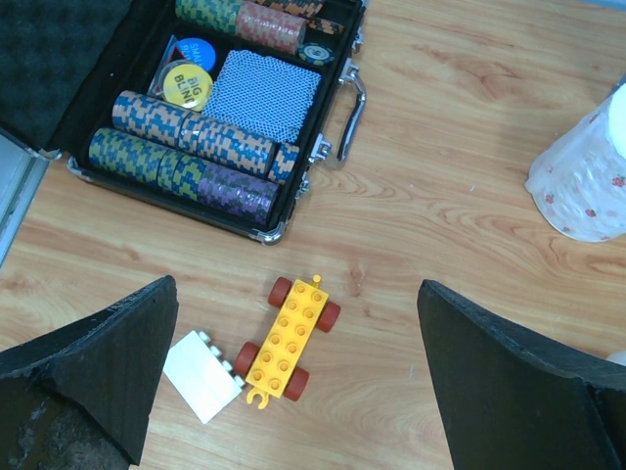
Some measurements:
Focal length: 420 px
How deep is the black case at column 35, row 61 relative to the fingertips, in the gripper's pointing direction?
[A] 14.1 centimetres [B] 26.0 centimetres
B

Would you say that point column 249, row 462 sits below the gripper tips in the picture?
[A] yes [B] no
A

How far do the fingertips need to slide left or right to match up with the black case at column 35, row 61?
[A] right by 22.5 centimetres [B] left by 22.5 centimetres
B

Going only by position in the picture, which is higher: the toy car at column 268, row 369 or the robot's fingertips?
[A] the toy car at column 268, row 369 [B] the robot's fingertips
B

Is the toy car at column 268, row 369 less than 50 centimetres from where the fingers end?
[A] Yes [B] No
A

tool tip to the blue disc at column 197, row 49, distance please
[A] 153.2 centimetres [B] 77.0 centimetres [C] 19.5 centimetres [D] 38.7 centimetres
D

